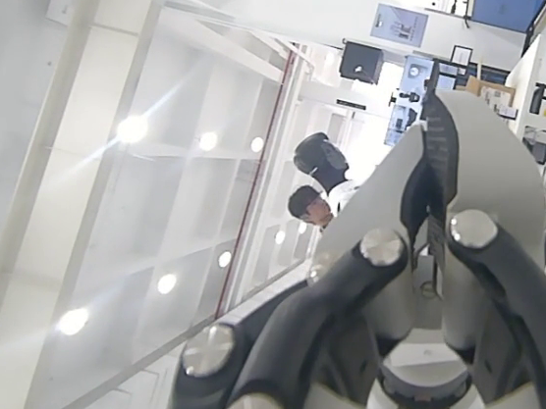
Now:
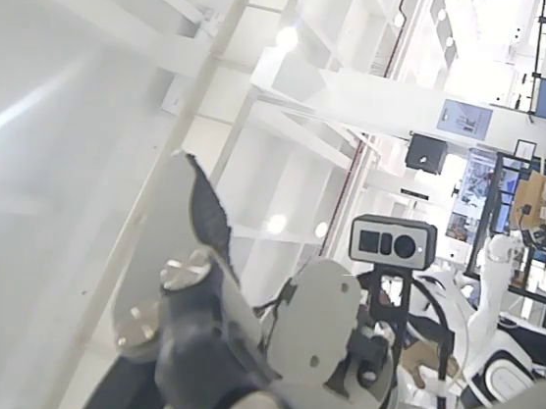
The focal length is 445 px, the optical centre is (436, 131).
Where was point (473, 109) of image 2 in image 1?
[408, 14]
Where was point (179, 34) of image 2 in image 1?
out of view
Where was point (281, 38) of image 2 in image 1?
out of view
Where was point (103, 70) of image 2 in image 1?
out of view
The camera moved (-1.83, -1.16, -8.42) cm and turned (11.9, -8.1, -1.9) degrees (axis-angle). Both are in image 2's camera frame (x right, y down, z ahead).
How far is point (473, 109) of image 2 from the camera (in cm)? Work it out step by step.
Match in image 1: (408, 14)
Lens distortion: small
Without the rotation = (408, 14) rotated by (-11.9, 8.1, 1.9) degrees = (473, 109)
Shift in x = 473 - 473 = 0 px, too small to triangulate
Depth by eye ~ 630.8 cm
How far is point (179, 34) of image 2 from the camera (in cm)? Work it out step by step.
Match in image 1: out of view, so can't triangulate
Depth by eye ~ 665.2 cm
